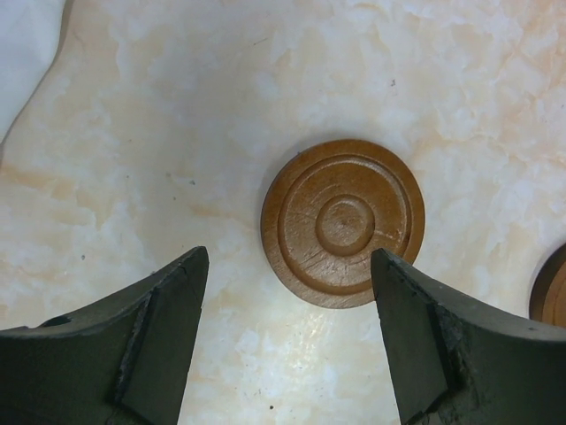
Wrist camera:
<question>do i go right to grab the wooden coaster at pixel [345, 201]? Return a boolean.</question>
<answer>true</answer>
<question>Measure the gap from the fingertips to the ridged brown coaster at pixel [549, 289]. I need it in centimeters.</question>
<answer>23.0 cm</answer>
<question>Advance the TCP 5 cm along its approach direction: would it remain short of the wooden coaster at pixel [345, 201]? Return a boolean.</question>
<answer>true</answer>
